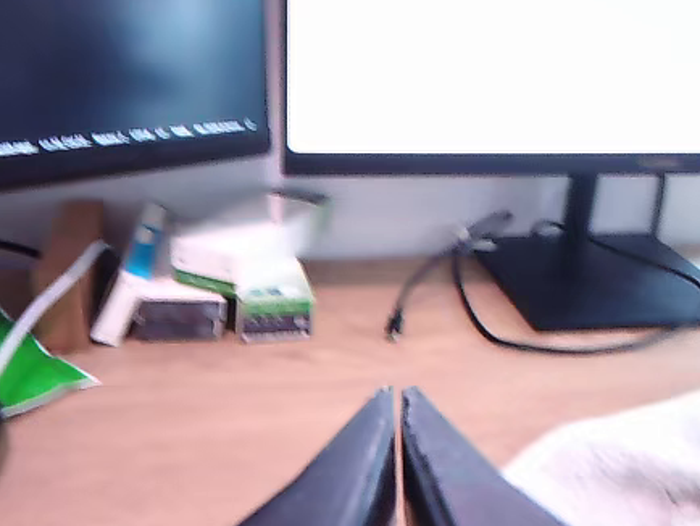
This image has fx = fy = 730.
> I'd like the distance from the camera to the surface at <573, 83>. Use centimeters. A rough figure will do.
50 cm from the camera.
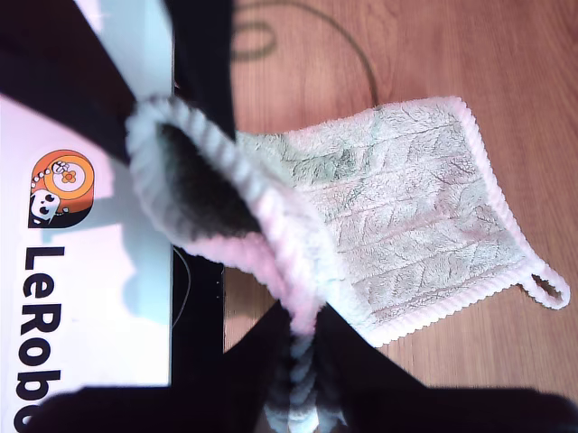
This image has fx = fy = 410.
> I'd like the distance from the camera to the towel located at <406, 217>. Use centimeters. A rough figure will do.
26 cm from the camera.
